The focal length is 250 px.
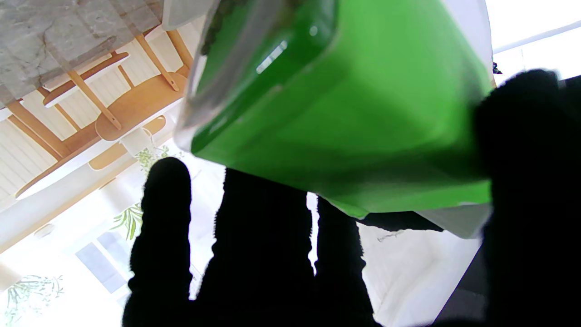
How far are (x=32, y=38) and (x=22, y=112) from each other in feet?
0.66

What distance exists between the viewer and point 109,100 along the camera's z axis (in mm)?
423

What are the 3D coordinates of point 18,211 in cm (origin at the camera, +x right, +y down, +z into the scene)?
(-42.0, 7.3, 38.2)

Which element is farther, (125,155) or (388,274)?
(388,274)

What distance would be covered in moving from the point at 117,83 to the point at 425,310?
3.200 ft

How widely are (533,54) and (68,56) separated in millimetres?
1859

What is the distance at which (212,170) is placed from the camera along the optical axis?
0.46 metres

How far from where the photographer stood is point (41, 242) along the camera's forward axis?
1.298 feet

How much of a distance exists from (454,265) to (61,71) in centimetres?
107.2

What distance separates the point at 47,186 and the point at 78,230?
87 millimetres

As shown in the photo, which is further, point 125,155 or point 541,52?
point 541,52

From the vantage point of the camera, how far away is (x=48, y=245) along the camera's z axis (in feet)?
1.31

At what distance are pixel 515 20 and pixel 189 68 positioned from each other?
1.55 meters

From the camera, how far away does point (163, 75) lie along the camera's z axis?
0.44 metres

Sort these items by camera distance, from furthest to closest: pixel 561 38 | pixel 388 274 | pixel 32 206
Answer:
1. pixel 561 38
2. pixel 388 274
3. pixel 32 206

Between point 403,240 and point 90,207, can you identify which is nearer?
point 90,207

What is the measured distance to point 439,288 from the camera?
2.494ft

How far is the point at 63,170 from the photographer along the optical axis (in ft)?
1.32

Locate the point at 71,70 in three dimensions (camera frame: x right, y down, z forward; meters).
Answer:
(-0.339, -0.151, 0.389)

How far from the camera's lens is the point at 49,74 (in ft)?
1.18

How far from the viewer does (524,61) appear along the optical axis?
128.3 cm

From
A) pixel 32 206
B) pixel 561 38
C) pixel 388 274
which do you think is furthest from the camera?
pixel 561 38

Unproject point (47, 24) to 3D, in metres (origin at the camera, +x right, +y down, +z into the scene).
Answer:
(-0.243, -0.145, 0.249)
